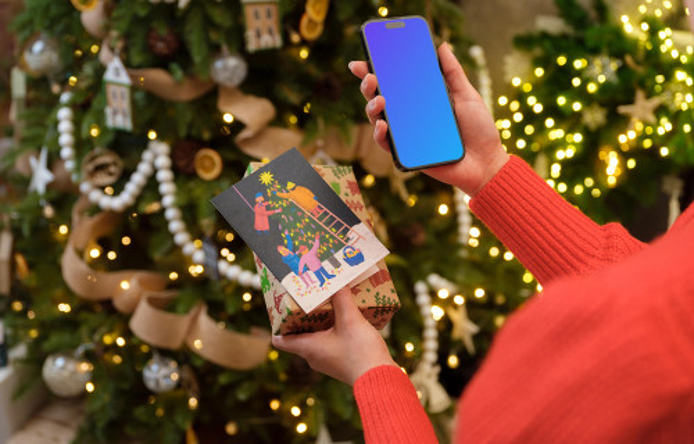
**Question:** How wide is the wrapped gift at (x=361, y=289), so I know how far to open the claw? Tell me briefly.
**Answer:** Width-wise, the wrapped gift at (x=361, y=289) comes in at 14.3 cm.

